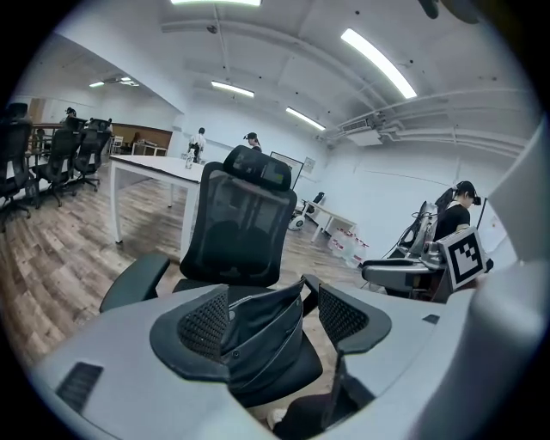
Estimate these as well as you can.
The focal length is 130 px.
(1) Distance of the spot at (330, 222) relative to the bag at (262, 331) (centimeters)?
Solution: Approx. 392 centimeters
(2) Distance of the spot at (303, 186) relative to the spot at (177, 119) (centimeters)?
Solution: Approx. 556 centimeters
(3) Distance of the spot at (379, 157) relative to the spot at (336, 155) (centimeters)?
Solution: Approx. 197 centimeters
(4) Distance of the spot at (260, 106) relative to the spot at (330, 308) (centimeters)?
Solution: Approx. 535 centimeters
